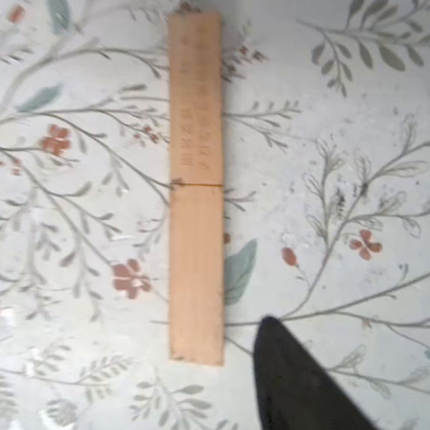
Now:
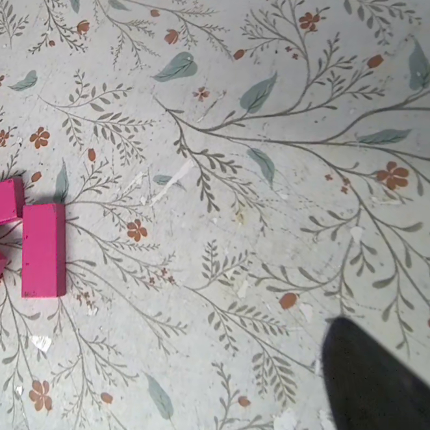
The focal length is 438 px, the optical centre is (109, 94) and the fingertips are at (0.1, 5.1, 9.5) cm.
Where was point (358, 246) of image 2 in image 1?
[40, 228]
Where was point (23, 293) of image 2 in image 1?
out of view
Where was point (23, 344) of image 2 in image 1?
out of view
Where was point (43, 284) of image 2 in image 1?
out of view
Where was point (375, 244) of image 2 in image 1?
[54, 221]
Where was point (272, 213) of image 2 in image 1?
out of view
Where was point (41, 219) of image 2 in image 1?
out of view
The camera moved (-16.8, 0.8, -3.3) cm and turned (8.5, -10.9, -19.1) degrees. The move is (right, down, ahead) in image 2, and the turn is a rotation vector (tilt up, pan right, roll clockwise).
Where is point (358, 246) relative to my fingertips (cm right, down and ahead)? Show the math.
Match in image 1: (40, 228)
Lens distortion: small
Without the rotation = (40, 228) rotated by (-8.5, 10.9, 19.1) degrees = (69, 280)
Parallax in x = 69 - 358 = -289 px
Pixels from centre = 69 - 109 = -40 px
Depth = (focal length * move right - pixels from centre * move ahead) / parallax = (438 * (-16.8) - (-40) * (-3.3)) / (-289) = (-7358.4 - 132) / (-289) = -7490.4 / (-289) = 25.9 cm
Right of the camera ~ 14.8 cm
Down from the camera ~ 8.4 cm
From the fingertips = (right, down, depth) - fingertips = (14.8, 8.4, 25.9) - (0.1, 5.1, 9.5) = (14.7, 3.3, 16.4) cm
Between the fingers? no
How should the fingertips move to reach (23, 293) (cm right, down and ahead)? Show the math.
Match in image 1: out of view, so can't triangulate
Estimated depth ~ 30.9 cm
Right of the camera ~ -6.1 cm
Down from the camera ~ 13.1 cm
From the fingertips = (right, down, depth) - fingertips = (-6.1, 13.1, 30.9) - (0.1, 5.1, 9.5) = (-6.2, 8.0, 21.4) cm
Between the fingers? no
